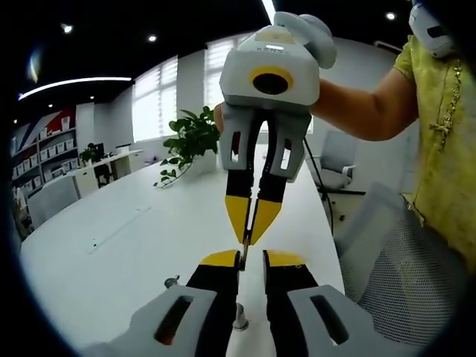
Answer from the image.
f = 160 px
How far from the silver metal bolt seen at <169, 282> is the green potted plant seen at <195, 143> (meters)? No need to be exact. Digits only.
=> 0.65
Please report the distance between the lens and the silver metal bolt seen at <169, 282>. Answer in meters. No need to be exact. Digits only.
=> 0.15
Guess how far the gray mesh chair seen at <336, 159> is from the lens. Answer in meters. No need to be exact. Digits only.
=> 1.56
